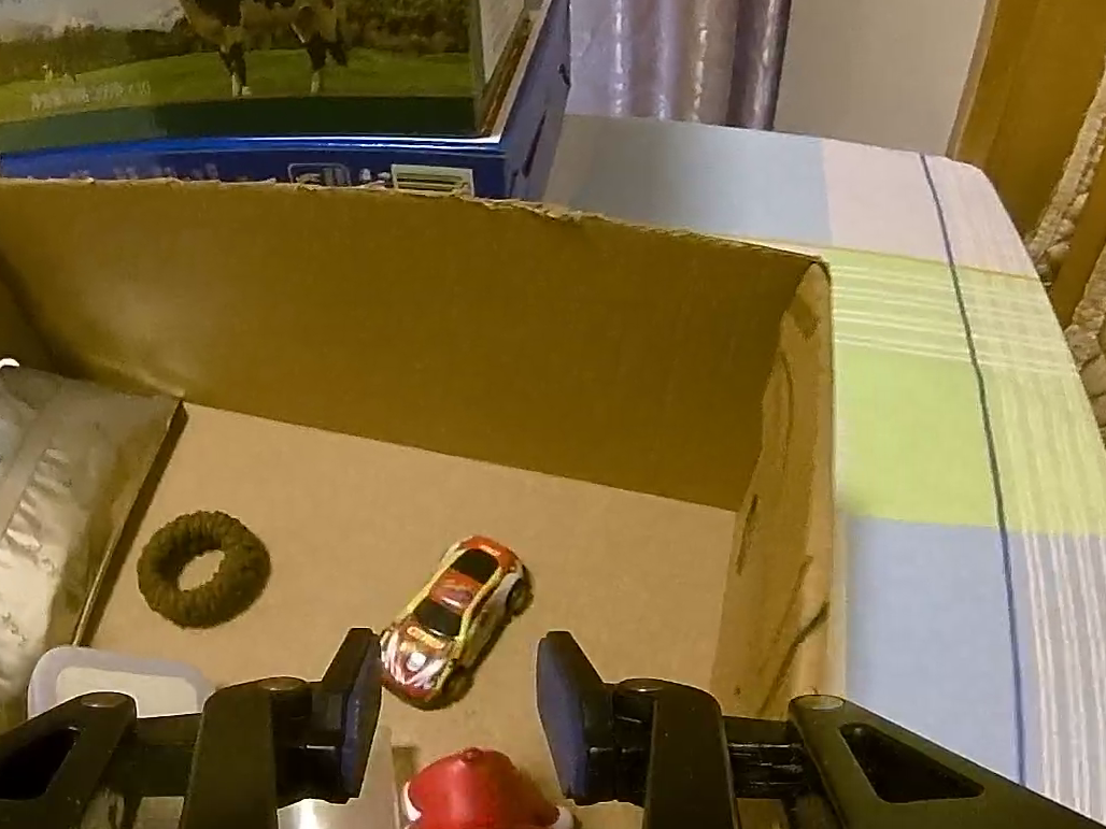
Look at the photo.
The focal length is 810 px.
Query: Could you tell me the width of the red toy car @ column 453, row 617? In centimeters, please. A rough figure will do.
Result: I'd put it at 3 centimeters.
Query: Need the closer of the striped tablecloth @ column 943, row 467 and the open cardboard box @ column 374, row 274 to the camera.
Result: The open cardboard box, it seems.
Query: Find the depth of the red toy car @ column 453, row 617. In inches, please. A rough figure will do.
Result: 11 inches or so.
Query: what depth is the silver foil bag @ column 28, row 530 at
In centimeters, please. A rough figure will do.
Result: It's roughly 28 centimeters from the lens.
